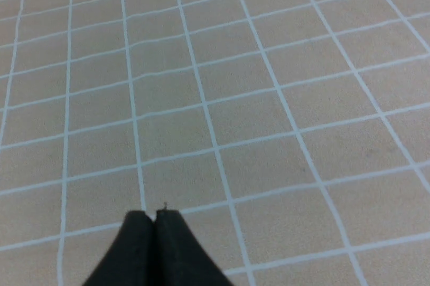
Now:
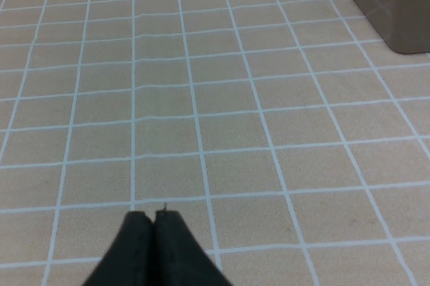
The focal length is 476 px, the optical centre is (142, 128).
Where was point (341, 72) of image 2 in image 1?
out of view
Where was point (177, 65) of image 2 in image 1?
[170, 16]
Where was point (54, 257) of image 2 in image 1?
[67, 229]
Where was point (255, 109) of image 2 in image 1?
[256, 50]
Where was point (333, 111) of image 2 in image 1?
[339, 40]
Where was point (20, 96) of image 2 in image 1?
[13, 72]
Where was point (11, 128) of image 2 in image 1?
[8, 106]
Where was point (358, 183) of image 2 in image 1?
[373, 111]
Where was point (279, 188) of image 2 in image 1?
[289, 128]
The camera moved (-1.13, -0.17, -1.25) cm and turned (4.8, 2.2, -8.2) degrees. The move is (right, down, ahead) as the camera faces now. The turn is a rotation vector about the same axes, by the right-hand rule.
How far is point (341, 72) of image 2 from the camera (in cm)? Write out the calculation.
Same point in image 1: out of view, so can't triangulate
Estimated depth ~ 37.1 cm
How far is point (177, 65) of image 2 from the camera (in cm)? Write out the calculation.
Same point in image 1: (170, 16)
Lens distortion: small
With the camera's turn undone = (170, 16) rotated by (-4.8, -2.2, 8.2) degrees = (164, 61)
Disparity in x = 164 - 177 = -13 px
Pixels from centre = 164 - 142 = 22 px
Depth = (focal length * move right - pixels from centre * move ahead) / disparity = (476 * (-1.13) - 22 * (-1.25)) / (-13) = (-537.88 - (-27.5)) / (-13) = -510.38 / (-13) = 39.3 cm
